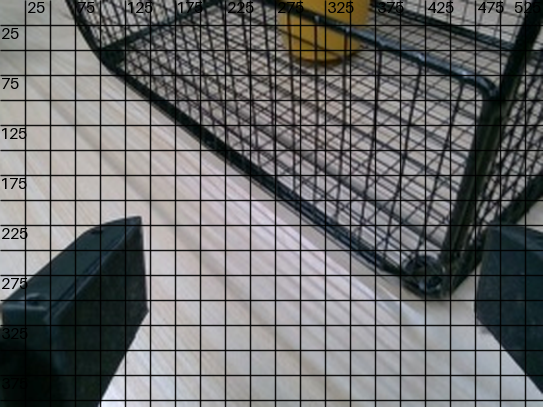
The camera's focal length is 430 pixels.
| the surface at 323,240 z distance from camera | 206 millimetres |
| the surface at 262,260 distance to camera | 201 millimetres |
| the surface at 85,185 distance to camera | 248 millimetres |
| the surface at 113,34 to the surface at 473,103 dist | 301 millimetres |
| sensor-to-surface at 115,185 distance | 246 millimetres |
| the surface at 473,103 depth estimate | 259 millimetres |
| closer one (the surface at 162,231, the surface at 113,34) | the surface at 162,231 |
